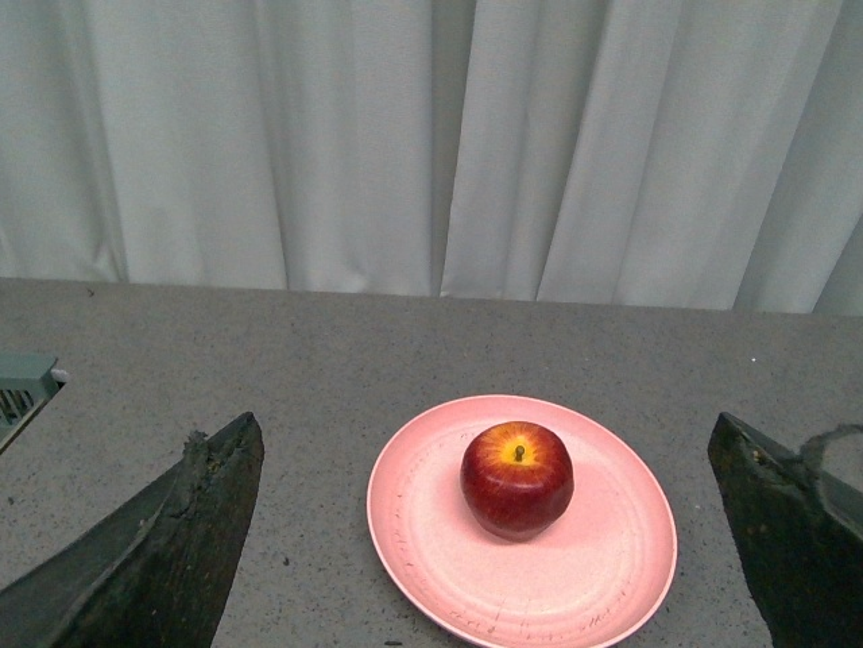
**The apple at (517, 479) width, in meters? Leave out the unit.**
0.078

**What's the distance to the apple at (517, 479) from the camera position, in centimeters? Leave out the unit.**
36.0

